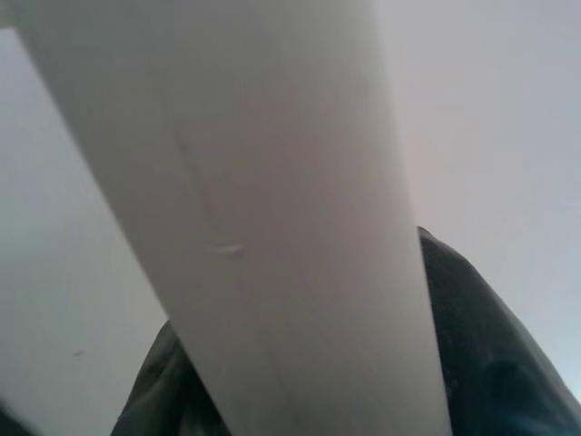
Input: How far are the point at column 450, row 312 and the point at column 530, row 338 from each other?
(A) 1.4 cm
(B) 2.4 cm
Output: A
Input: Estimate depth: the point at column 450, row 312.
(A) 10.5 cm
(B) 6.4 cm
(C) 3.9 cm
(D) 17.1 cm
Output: B
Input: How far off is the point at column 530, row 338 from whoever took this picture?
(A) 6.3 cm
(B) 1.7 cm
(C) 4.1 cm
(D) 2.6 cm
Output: A
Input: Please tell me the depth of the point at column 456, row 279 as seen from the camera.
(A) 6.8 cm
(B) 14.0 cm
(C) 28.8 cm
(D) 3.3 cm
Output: A
